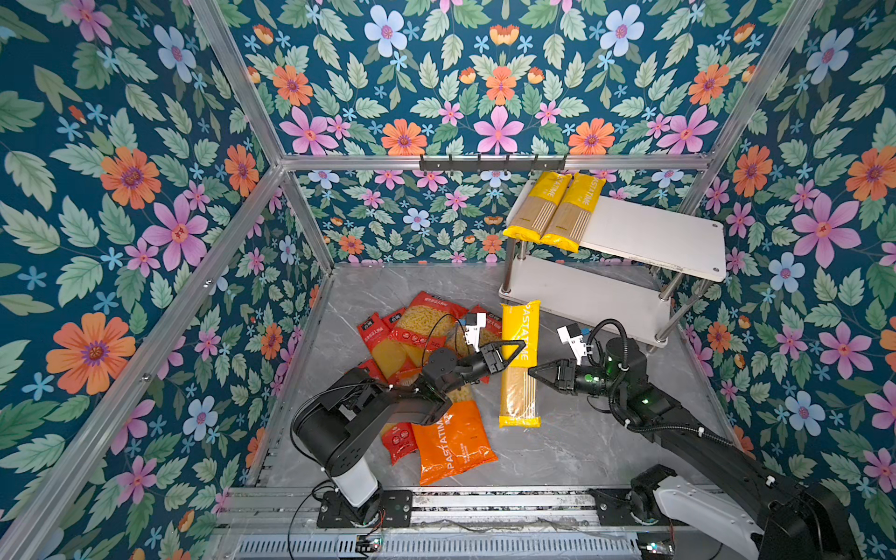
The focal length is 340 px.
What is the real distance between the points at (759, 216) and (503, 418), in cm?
77.3
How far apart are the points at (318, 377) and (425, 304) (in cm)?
36.5
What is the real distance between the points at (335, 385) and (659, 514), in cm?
63.6
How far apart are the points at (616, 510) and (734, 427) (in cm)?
43.5
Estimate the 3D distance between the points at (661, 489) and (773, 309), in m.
0.50
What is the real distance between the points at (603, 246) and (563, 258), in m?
0.46
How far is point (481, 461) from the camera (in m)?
0.81
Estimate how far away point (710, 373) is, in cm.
100.2
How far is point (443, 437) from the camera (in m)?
0.82
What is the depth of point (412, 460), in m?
0.83
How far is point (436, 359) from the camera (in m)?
0.67
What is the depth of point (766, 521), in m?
0.43
